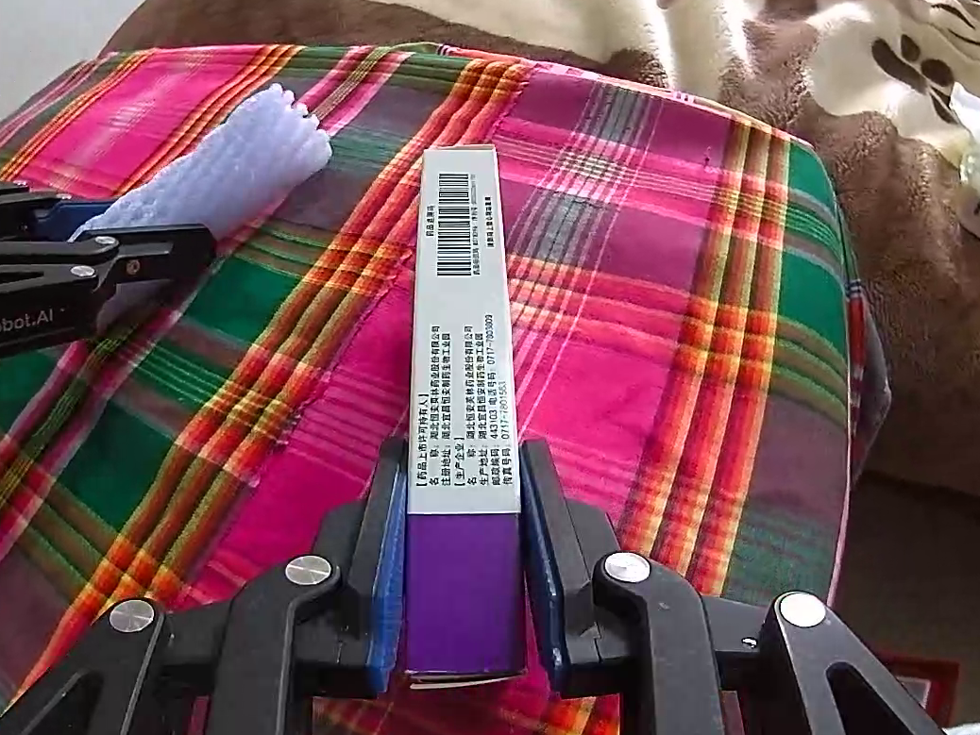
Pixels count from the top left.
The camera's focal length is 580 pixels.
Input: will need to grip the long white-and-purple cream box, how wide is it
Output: 0.8 inches
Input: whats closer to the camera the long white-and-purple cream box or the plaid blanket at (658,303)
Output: The long white-and-purple cream box sits closer.
